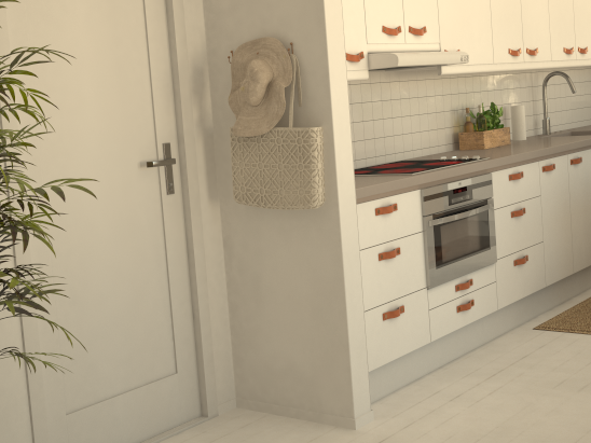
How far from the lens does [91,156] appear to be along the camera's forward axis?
3533 mm

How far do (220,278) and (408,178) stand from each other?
0.91 metres

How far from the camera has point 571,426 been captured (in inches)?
147

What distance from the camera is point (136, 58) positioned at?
371 centimetres

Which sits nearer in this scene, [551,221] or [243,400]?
[243,400]

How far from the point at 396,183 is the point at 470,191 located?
28.0 inches

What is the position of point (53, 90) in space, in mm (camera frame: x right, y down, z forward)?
(-874, -475, 3384)

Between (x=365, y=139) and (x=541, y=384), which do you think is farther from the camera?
(x=365, y=139)

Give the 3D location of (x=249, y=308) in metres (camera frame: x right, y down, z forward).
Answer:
(-0.19, 0.37, 4.05)

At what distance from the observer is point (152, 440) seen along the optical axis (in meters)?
3.78

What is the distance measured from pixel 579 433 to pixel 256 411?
129cm

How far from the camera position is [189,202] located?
12.8ft

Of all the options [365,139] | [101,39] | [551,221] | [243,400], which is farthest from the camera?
[551,221]

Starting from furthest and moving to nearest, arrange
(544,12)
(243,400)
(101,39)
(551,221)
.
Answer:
(544,12)
(551,221)
(243,400)
(101,39)

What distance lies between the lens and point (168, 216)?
3.86 metres

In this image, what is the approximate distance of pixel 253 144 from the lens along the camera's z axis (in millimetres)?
3816

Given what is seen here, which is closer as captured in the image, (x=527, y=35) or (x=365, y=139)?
(x=365, y=139)

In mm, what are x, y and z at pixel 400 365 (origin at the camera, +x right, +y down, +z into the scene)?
(458, 634, 4292)

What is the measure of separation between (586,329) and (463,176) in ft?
3.65

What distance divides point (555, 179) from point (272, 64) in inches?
93.8

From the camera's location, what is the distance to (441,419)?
3871mm

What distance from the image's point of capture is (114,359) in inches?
144

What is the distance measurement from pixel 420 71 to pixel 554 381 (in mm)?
1945
